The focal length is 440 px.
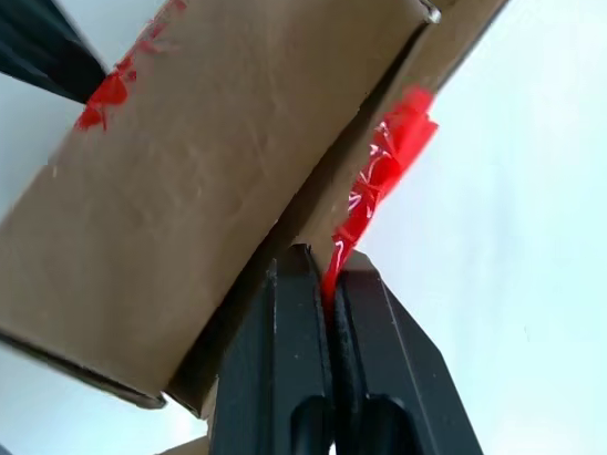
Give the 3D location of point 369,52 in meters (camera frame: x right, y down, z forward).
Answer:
(0.021, -0.056, 0.139)

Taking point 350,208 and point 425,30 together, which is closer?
point 350,208

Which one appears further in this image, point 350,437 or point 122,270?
point 122,270

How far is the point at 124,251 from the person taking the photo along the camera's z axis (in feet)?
0.348

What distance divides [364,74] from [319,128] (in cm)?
2.5

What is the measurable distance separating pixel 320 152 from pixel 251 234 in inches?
1.28

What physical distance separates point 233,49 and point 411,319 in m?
0.089

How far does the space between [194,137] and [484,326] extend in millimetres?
172

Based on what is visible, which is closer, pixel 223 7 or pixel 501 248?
pixel 223 7

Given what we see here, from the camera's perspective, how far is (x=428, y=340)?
2.61 inches

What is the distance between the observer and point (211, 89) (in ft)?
0.381

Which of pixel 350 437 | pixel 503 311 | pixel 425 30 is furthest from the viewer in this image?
pixel 503 311

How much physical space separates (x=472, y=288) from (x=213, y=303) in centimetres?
14.7

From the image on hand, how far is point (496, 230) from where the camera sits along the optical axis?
221 millimetres

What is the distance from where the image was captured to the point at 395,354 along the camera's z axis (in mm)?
63

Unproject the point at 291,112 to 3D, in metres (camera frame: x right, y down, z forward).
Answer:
(-0.003, -0.034, 0.128)

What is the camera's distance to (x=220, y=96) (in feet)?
0.387

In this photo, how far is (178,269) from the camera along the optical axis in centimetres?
11.5

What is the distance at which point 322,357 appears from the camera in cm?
6.2

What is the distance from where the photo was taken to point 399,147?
0.070m

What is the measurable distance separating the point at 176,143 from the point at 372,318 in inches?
2.81

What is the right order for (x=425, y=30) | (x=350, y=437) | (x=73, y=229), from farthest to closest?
(x=425, y=30)
(x=73, y=229)
(x=350, y=437)

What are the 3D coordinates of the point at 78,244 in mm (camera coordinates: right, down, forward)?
(-52, 4, 100)
